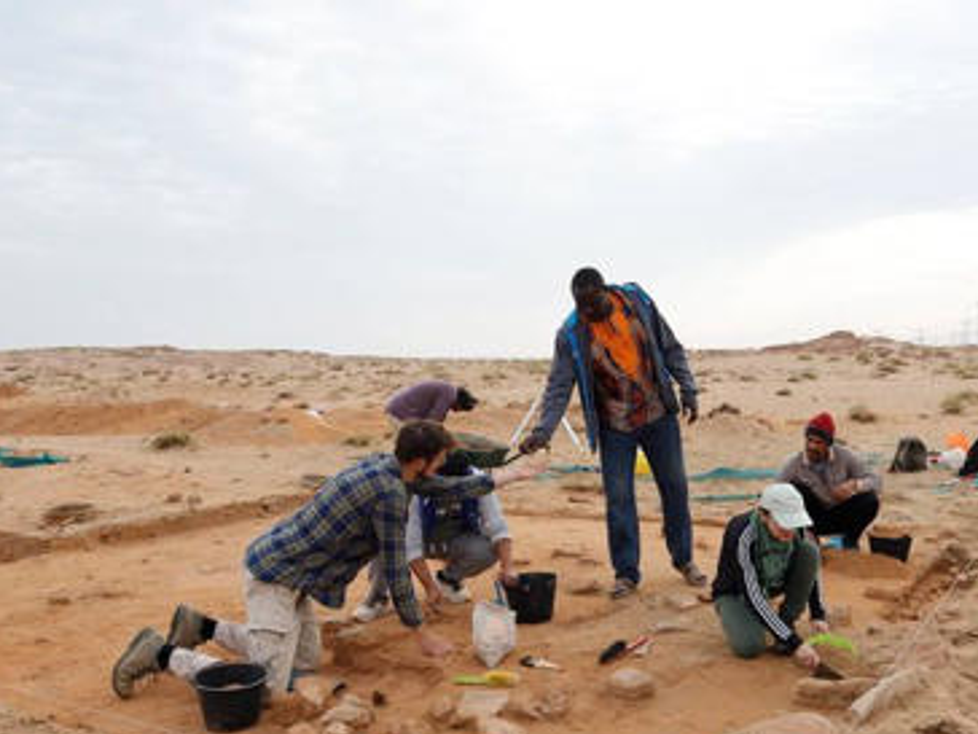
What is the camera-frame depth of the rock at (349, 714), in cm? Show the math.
Edges: (322, 714), (372, 720)
Physical span parallel to the image plane ≈ 20.7 cm
Span in the image = √((372 − 322)² + (720 − 714)²) = 50 px
Focal length ≈ 880 px
Depth = focal length × physical span / span in the image = 880 × 20.7 / 50 = 364.3 cm
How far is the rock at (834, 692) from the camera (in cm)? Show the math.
Edges: (793, 686), (872, 686)
Physical span parallel to the image plane ≈ 33.1 cm
Span in the image = 872 − 793 = 79 px
Depth = focal length × physical span / span in the image = 880 × 33.1 / 79 = 368.7 cm
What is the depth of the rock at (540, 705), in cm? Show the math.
Edges: (505, 705), (570, 705)
Physical span parallel to the image plane ≈ 27.6 cm
Span in the image = 570 − 505 = 65 px
Depth = focal length × physical span / span in the image = 880 × 27.6 / 65 = 373.7 cm
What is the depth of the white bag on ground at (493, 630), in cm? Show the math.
Edges: (492, 601), (492, 668)
Physical span parallel to the image plane ≈ 32.9 cm
Span in the image = 668 − 601 = 67 px
Depth = focal length × physical span / span in the image = 880 × 32.9 / 67 = 432.1 cm
